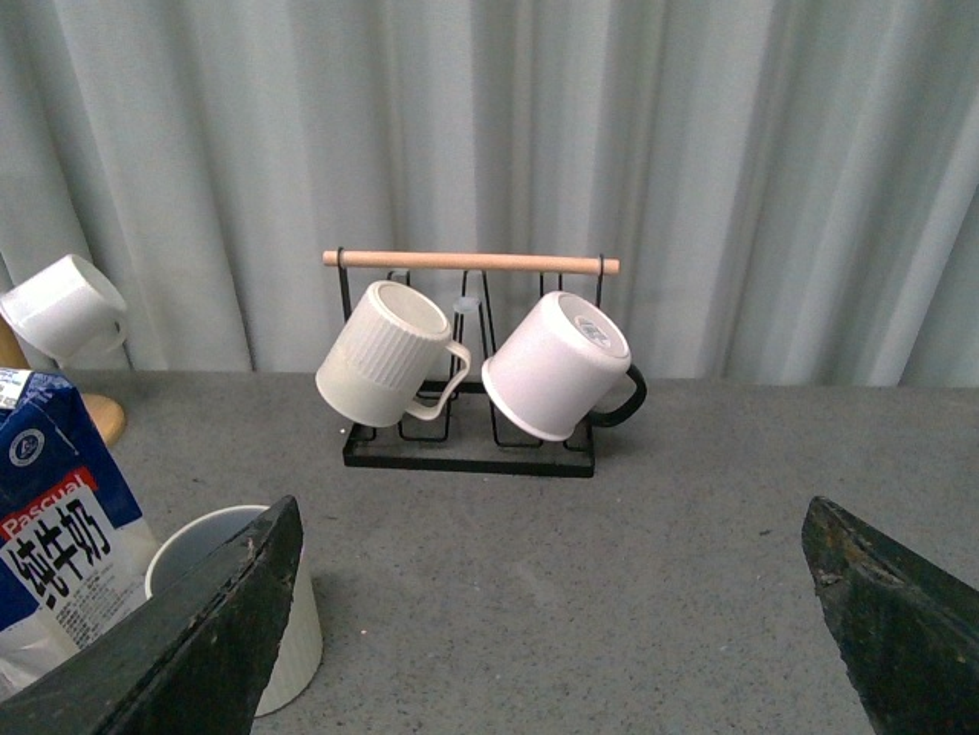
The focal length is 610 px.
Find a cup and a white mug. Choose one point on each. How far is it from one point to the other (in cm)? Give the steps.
Cup: at (566, 352), depth ~ 44.6 cm
White mug: at (395, 333), depth ~ 45.9 cm
Gap across the image ~ 12.8 cm
Depth gap = 45.9 - 44.6 = 1.3 cm
Total distance = sqrt(gap across the image**2 + depth gap**2) = sqrt(12.8**2 + 1.3**2) = 12.9 cm
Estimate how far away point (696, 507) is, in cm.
50.5
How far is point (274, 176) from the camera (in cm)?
59.1
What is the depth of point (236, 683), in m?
0.079
